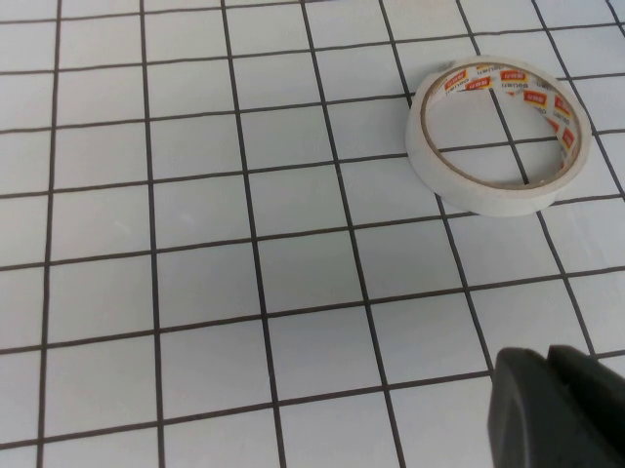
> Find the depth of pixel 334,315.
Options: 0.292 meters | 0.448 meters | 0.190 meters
0.292 meters
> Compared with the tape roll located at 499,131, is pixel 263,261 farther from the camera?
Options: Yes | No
No
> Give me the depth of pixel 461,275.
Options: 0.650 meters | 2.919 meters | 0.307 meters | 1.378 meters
0.307 meters
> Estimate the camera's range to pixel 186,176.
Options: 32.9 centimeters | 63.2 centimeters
32.9 centimeters
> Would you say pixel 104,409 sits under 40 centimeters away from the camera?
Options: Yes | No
Yes
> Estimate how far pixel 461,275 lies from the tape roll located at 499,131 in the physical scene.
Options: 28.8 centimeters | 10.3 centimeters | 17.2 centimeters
10.3 centimeters
